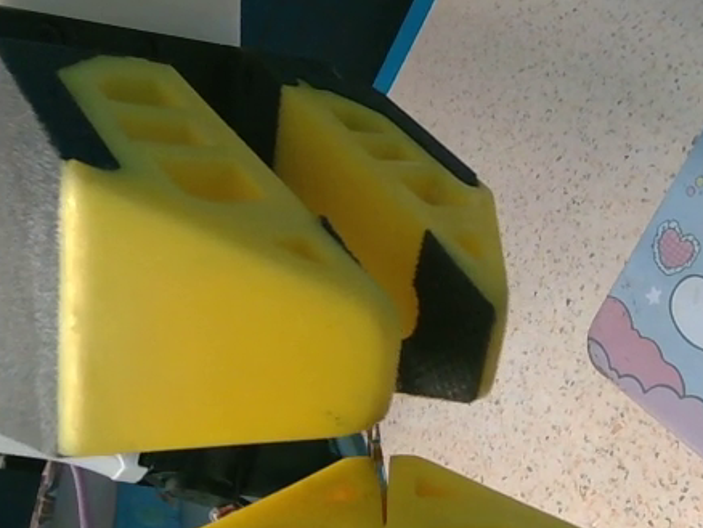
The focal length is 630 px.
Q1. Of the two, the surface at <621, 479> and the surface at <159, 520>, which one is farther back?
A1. surface at <159, 520>

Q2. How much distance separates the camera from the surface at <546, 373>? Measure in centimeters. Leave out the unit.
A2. 34

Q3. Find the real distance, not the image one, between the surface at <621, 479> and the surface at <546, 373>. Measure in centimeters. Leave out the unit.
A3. 7

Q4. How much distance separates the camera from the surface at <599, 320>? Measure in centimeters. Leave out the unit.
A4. 22

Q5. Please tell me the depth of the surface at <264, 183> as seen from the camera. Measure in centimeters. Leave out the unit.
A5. 8

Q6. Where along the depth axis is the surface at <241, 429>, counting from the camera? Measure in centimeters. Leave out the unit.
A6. 7

